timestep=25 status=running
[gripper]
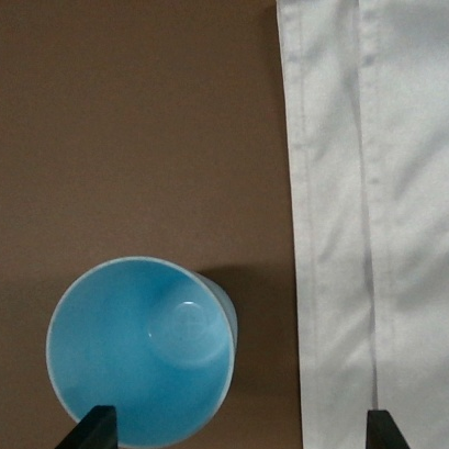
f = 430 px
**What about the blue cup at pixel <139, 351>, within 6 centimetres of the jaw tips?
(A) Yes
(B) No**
B

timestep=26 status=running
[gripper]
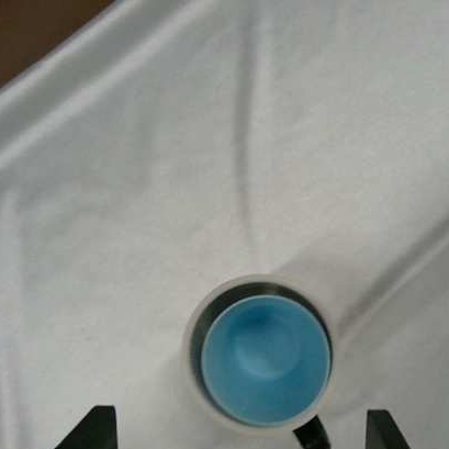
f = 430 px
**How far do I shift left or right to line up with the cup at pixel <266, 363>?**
Right 0.8 centimetres

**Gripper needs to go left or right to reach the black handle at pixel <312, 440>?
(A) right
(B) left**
A

